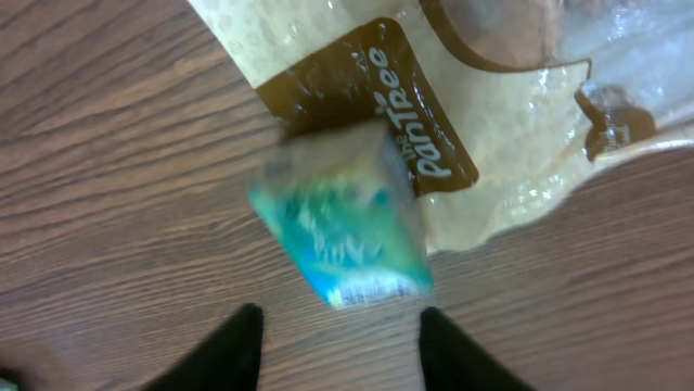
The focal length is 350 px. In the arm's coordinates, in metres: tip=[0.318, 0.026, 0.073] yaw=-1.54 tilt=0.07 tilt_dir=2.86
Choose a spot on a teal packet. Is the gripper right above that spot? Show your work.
Teal packet: pixel (331, 190)
Where the gripper would land: (345, 257)
Error right in the picture ≈ -0.005 m
Error up in the picture ≈ 0.022 m
Picture right, in the arm's axes = (cos(yaw), sin(yaw)) = (cos(-1.54), sin(-1.54)) = (0.031, -1.000)
Picture up, in the arm's axes = (-sin(yaw), cos(yaw)) = (1.000, 0.031)
Move = error right * picture right + error up * picture up = -0.005 * (0.031, -1.000) + 0.022 * (1.000, 0.031) = (0.022, 0.006) m
Goal = tip + move = (0.318, 0.026) + (0.022, 0.006) = (0.340, 0.032) m
Distance to move = sqrt(0.022^2 + 0.006^2) = 0.023 m
Lined up (within 0.02 m)? 0.023 >= 0.02, so no
